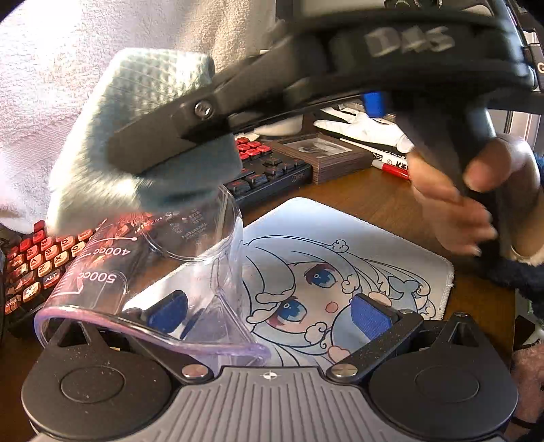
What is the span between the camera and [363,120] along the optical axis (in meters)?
0.380

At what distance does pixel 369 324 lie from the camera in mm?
109

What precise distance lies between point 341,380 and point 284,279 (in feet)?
0.409

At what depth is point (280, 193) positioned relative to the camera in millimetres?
269

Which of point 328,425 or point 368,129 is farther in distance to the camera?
point 368,129

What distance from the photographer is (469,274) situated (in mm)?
182

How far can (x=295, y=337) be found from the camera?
144 millimetres

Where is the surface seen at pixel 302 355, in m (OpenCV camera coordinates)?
(0.018, 0.071, 0.134)

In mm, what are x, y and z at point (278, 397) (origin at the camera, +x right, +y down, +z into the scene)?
(2, 39, 51)

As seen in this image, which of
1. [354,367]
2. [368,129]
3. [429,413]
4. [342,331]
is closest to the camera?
[429,413]

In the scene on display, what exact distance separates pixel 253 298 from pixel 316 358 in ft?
0.191

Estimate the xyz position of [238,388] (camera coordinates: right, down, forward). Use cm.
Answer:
(-0.8, 3.9, 5.4)

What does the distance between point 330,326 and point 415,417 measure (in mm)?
113

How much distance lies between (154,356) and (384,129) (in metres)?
0.414

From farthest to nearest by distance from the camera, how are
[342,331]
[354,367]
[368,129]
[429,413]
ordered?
[368,129] > [342,331] > [354,367] > [429,413]

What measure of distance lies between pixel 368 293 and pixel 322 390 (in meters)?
0.131

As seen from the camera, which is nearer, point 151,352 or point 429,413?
point 429,413

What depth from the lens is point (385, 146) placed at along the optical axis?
1.164 feet

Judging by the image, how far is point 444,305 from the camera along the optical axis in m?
0.158

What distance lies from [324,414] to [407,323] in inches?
2.01

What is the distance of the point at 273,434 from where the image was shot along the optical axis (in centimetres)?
3.9

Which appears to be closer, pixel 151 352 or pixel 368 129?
pixel 151 352

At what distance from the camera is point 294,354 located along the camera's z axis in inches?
5.29
